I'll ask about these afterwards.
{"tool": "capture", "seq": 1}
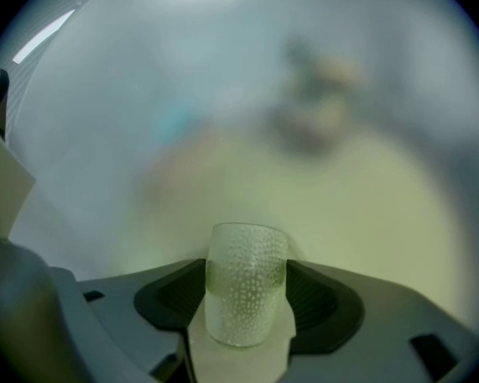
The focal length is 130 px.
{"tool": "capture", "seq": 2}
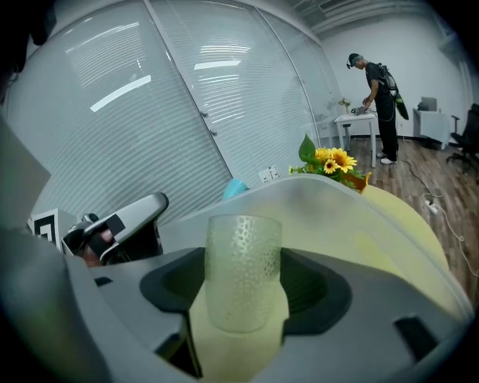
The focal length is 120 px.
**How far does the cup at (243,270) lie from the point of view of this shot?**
Estimated at 7.7 centimetres.

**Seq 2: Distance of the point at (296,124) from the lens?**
It's about 79.3 centimetres away.

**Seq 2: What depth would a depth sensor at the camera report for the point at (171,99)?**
About 38.6 centimetres.

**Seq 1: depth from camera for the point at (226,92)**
I'd say 30.5 centimetres.

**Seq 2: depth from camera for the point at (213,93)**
It's about 46.2 centimetres away.

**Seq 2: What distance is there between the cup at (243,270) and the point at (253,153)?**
It's about 63.3 centimetres.

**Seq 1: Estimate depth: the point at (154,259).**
It's 21.5 centimetres away.

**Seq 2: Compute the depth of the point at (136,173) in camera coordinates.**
Depth: 38.1 centimetres.

